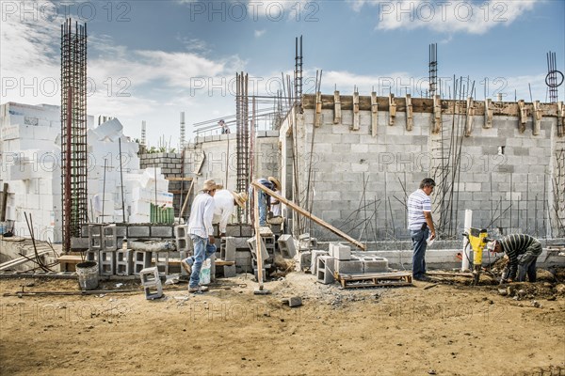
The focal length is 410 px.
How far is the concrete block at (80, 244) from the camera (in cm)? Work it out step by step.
Opposite edges: (70, 244), (88, 244)
Physical size ≈ 36.6 cm
Size in pixels = 88 − 70 = 18 px
Depth = focal length × physical size / size in pixels = 410 × 36.6 / 18 = 833.7 cm
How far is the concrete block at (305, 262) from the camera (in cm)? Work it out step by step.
Opposite edges: (305, 251), (305, 271)
Physical size ≈ 40.0 cm
Size in pixels = 271 − 251 = 20 px
Depth = focal length × physical size / size in pixels = 410 × 40.0 / 20 = 820.0 cm
